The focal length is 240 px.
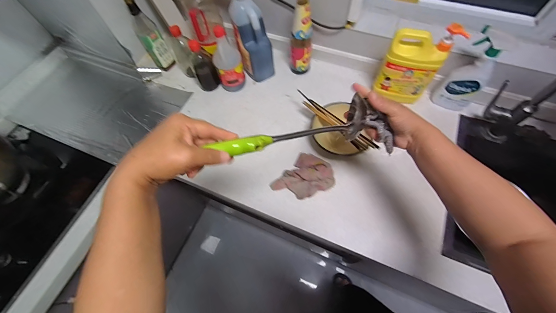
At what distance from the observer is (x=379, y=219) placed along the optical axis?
64.7 centimetres

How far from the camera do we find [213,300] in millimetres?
1538

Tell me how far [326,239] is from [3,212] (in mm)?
899

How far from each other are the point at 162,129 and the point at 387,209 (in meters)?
0.598

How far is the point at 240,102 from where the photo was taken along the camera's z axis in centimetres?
85.1

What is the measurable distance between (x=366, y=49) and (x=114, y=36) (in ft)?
2.774

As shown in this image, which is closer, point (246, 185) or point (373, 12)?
point (246, 185)

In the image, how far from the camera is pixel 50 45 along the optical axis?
98.3cm

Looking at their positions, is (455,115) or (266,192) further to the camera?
(455,115)

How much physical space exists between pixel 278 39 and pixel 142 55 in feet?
1.653

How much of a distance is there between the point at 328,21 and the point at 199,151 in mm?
714

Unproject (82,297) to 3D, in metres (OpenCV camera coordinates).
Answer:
(-0.185, 0.134, 0.229)

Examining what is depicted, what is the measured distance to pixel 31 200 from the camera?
71.4 cm

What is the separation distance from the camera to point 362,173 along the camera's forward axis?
704 millimetres

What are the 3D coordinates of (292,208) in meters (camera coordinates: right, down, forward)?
(0.041, 0.143, 0.667)

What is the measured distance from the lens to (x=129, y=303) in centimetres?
23.7

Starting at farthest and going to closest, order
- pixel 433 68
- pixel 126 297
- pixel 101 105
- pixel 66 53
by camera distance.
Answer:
1. pixel 66 53
2. pixel 101 105
3. pixel 433 68
4. pixel 126 297

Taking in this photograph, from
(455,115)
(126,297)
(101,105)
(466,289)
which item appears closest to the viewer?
(126,297)

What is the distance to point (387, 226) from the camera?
63.7cm

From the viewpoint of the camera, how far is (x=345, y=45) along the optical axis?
87.2 cm

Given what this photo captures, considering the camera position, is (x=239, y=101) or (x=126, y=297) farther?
(x=239, y=101)

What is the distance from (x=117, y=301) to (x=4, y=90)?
1153mm

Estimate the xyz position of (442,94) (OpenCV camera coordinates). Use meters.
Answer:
(0.520, -0.196, 0.766)
